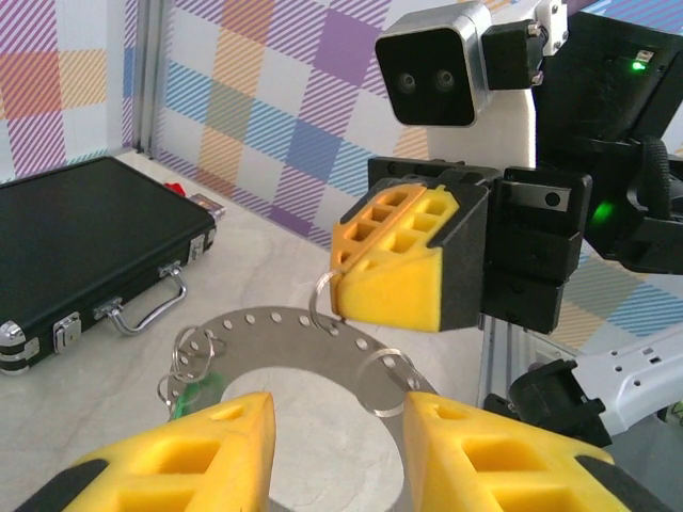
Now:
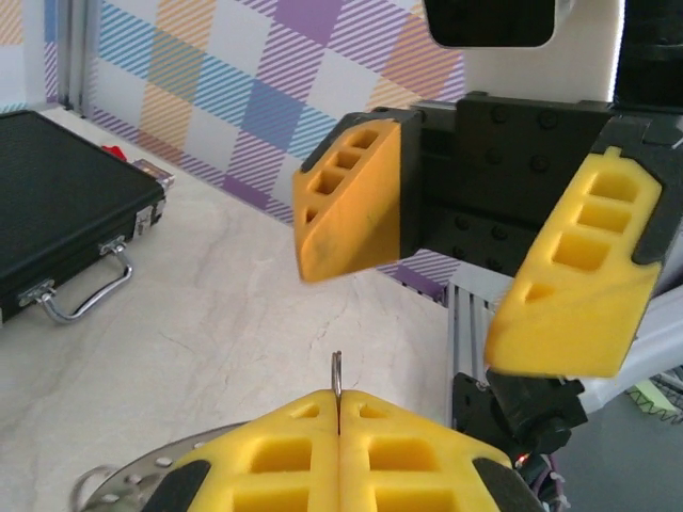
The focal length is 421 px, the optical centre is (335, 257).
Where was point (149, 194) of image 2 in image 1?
[203, 224]
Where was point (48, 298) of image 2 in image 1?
[117, 313]
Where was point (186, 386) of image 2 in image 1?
[227, 393]
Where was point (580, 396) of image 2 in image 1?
[601, 415]
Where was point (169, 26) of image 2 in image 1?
[223, 77]
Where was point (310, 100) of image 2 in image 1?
[346, 136]
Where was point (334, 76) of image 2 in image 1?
[368, 113]
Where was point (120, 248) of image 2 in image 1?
[176, 271]
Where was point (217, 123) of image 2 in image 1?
[264, 159]
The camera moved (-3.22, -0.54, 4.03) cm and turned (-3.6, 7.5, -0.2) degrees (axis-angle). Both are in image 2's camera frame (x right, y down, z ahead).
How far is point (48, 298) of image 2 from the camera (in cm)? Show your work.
Same point in image 1: (117, 313)
Lens distortion: small
With the camera's turn undone = (117, 313) rotated by (3.6, -7.5, 0.2) degrees = (43, 289)
Disparity in y = 289 - 298 = -9 px, too small to triangulate
Estimated depth: about 37.5 cm
